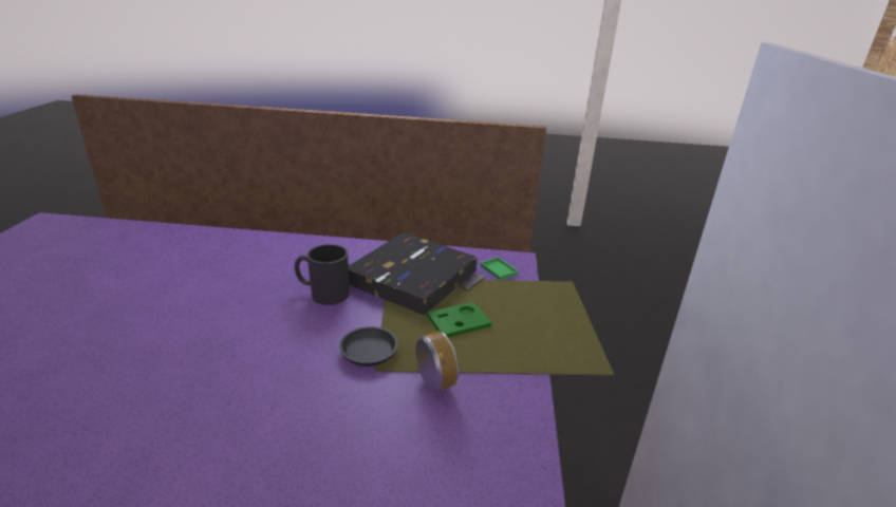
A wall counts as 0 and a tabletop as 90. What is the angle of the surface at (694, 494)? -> 0 degrees.
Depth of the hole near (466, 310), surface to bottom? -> 0.007 metres.
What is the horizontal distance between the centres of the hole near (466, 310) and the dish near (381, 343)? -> 0.200 metres.
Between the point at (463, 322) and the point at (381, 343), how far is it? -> 0.150 metres.
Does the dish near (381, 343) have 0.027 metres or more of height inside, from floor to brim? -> No.
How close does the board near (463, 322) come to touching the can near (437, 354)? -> 0.073 metres.
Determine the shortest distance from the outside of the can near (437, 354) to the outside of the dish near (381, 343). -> 0.045 metres.
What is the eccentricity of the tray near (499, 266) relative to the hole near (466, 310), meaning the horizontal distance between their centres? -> 0.187 metres.
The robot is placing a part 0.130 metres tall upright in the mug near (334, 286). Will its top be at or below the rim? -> No.
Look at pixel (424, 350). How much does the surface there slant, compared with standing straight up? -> 1 degree.
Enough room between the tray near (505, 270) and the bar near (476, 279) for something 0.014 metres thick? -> Yes.
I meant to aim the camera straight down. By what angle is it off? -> 62 degrees.
